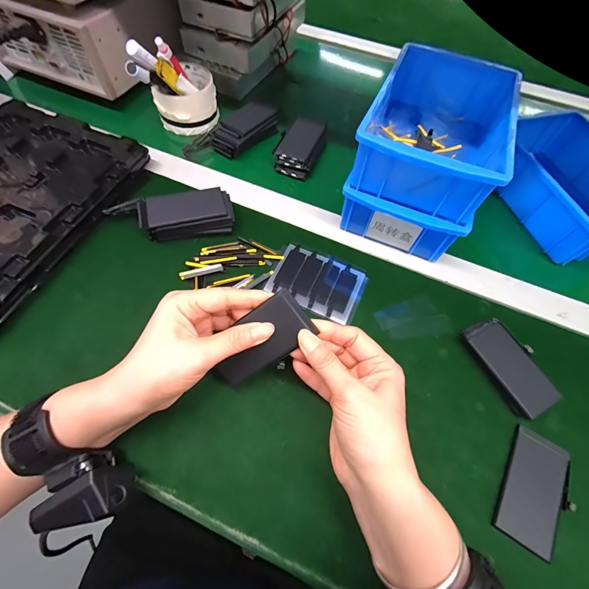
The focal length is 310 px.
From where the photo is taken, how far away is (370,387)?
221 millimetres

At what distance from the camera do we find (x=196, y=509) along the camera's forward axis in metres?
0.242

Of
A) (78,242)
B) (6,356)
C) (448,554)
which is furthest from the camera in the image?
(78,242)

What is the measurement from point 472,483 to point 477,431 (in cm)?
4.3

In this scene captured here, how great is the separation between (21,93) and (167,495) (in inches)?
26.43

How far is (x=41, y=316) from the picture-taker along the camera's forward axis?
308 millimetres

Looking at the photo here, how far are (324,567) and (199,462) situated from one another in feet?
0.397

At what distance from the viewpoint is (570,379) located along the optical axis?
314mm

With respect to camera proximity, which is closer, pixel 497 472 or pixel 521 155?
pixel 497 472

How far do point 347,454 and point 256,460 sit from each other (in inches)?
3.80

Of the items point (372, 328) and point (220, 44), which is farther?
point (220, 44)

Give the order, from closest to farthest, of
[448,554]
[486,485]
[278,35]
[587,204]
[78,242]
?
[448,554] → [486,485] → [78,242] → [587,204] → [278,35]

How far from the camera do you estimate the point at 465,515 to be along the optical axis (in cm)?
24.5

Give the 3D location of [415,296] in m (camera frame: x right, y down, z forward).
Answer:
(0.135, 0.002, 0.346)

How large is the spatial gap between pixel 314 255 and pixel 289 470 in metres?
0.217

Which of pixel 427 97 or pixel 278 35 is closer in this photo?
pixel 427 97

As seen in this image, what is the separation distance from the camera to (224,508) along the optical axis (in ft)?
0.796

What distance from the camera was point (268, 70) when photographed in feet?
1.747

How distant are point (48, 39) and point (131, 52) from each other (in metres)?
0.181

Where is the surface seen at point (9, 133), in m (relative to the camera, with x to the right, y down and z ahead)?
(-0.378, -0.214, 0.411)

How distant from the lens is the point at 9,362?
286 mm

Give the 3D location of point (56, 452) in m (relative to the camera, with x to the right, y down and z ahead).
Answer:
(-0.160, 0.106, 0.209)

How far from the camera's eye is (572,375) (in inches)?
12.47
